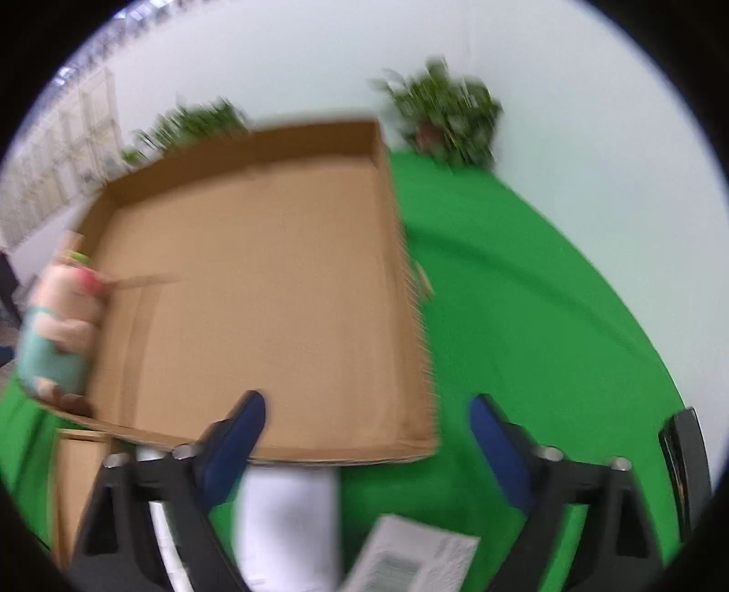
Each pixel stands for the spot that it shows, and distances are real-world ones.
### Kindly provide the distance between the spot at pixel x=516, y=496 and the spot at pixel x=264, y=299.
That's roughly 0.219 metres.

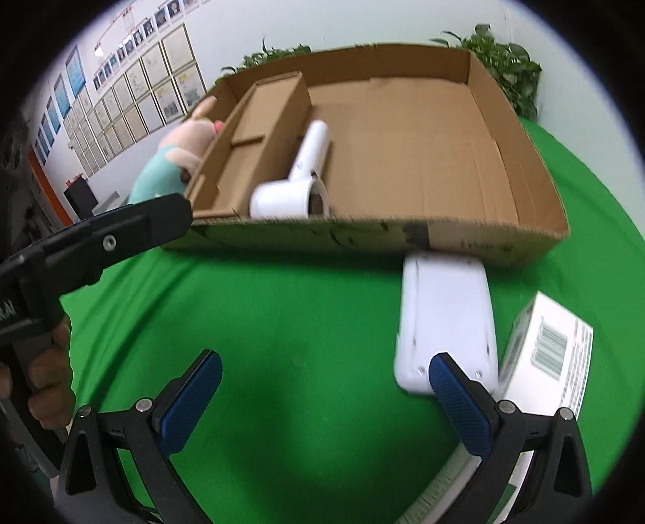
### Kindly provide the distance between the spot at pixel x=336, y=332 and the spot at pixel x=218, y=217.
That's roughly 0.127 metres.

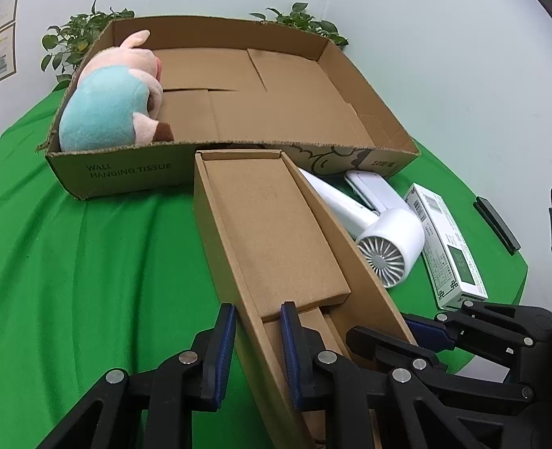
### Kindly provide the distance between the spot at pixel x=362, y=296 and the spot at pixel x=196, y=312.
That's roughly 0.108 metres.

